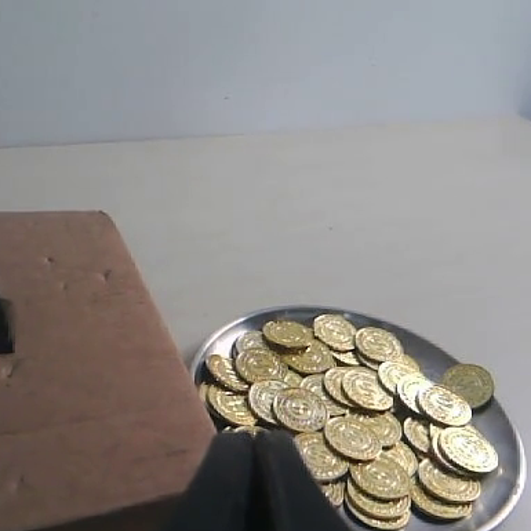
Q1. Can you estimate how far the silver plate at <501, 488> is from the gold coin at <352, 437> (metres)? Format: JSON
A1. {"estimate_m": 0.086}

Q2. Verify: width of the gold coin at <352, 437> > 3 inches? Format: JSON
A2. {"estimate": false}

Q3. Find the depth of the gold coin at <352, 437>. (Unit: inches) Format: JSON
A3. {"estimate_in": 15.6}

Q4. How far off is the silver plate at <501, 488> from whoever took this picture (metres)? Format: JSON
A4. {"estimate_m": 0.382}

